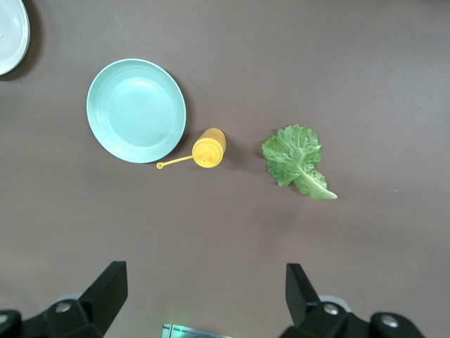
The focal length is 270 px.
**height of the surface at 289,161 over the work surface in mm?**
about 20 mm

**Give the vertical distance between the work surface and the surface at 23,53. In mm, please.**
about 23 mm

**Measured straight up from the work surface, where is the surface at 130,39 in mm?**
about 0 mm

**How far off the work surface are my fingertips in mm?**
about 408 mm

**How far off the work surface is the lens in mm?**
about 550 mm

